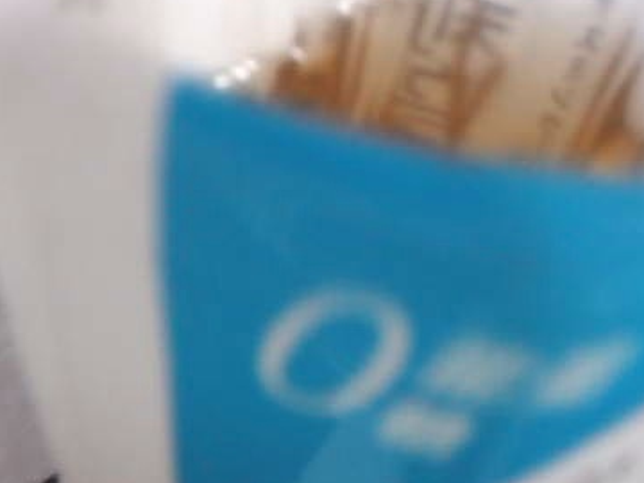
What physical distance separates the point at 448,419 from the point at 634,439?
1.21 inches

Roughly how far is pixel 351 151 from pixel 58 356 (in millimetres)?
94

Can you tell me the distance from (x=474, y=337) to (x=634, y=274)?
0.03 m

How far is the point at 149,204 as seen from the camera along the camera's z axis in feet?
0.73

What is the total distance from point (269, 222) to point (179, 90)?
63mm

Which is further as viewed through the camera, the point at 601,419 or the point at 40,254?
the point at 40,254

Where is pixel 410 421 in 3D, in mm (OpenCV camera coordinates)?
(16, 32, 145)

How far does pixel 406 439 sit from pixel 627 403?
3.7 centimetres

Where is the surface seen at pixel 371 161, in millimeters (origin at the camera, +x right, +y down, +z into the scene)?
(12, -19, 192)

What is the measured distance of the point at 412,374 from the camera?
156 millimetres

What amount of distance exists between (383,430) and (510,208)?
0.161 ft

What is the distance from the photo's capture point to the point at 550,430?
117 millimetres

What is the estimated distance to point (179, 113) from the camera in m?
0.23

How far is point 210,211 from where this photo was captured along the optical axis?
211mm

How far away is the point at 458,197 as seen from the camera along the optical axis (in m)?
0.17

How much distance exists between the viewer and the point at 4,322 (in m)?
0.31

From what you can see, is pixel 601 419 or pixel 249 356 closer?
pixel 601 419

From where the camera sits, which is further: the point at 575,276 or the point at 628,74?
the point at 628,74

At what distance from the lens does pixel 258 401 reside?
20.5 centimetres

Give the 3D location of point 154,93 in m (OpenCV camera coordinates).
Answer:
(-0.050, -0.044, 0.246)

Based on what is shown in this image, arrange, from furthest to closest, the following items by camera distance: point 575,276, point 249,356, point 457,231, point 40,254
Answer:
point 40,254 → point 249,356 → point 457,231 → point 575,276

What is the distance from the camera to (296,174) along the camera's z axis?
204 millimetres

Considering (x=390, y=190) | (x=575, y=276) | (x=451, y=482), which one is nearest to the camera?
(x=451, y=482)
